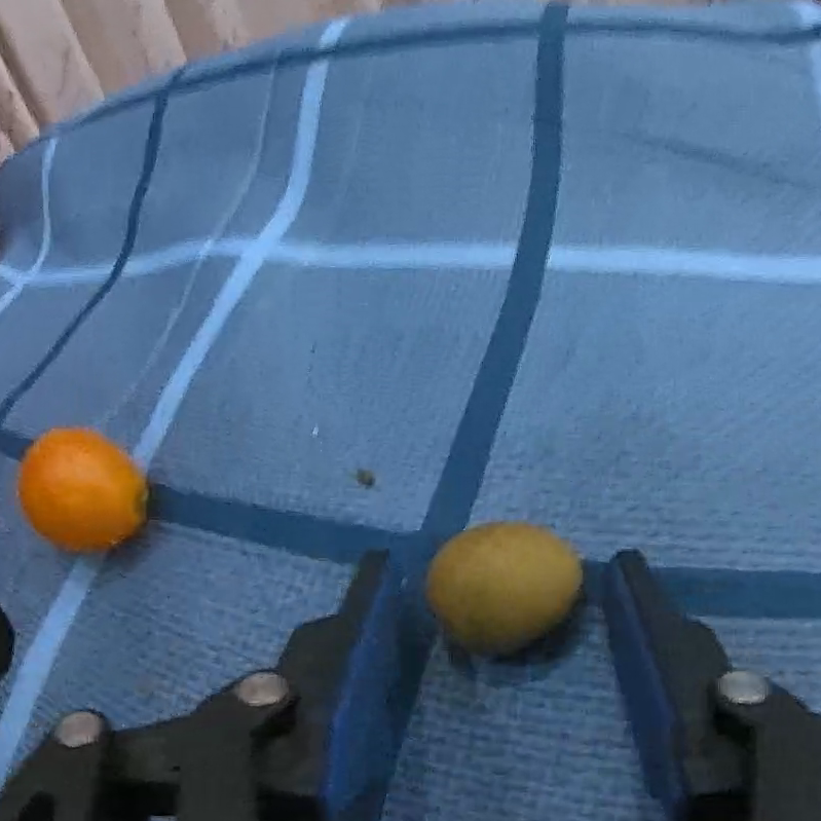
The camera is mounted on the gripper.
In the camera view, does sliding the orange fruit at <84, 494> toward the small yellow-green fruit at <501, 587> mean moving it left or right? right
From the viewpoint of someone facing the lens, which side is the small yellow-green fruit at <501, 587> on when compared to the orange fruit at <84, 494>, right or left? left
